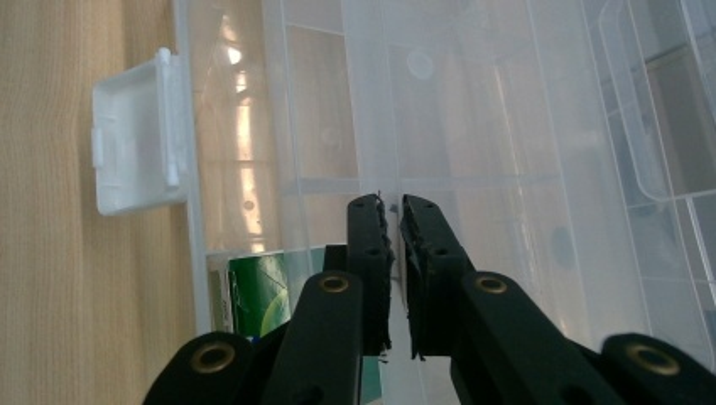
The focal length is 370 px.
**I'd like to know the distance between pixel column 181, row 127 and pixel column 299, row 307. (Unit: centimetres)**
Approx. 12.1 cm.

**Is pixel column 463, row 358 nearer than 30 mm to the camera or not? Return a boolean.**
False

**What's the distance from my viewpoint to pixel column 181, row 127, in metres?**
Approx. 0.156 m.

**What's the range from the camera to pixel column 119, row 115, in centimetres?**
Approx. 18.7 cm.

